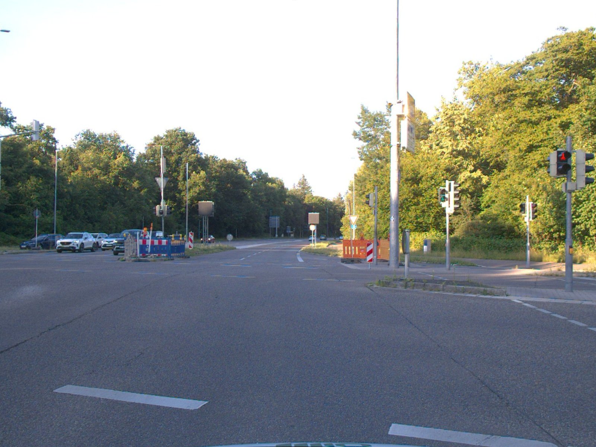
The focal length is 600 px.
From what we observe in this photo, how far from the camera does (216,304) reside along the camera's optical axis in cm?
1134

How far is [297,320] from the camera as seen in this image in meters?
9.54

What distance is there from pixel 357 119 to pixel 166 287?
6109 cm

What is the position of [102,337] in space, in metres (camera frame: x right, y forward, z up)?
(-2.63, 8.10, -1.47)

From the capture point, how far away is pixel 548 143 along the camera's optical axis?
4230 centimetres

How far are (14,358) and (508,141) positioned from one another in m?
45.2

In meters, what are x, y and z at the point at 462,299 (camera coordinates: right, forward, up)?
(3.42, 12.50, -1.50)

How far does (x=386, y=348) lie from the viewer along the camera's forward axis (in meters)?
7.36

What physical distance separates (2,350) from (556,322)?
7963mm

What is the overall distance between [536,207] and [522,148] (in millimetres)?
6649

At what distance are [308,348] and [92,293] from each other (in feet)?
24.3

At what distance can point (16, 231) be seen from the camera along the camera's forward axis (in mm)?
64292

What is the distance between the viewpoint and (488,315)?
10.2 m

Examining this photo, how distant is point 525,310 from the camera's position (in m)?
10.8

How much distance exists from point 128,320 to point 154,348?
233 centimetres

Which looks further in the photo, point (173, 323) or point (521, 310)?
point (521, 310)

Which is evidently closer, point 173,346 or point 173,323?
point 173,346

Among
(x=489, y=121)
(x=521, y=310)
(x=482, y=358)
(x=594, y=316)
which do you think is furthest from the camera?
(x=489, y=121)

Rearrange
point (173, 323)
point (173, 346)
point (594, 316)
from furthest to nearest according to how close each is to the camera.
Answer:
point (594, 316) > point (173, 323) > point (173, 346)

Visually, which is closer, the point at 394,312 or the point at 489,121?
the point at 394,312

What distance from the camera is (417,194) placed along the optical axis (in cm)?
5361

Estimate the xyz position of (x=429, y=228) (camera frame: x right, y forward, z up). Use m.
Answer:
(11.39, 52.38, -0.42)

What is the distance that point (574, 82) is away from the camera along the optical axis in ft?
148
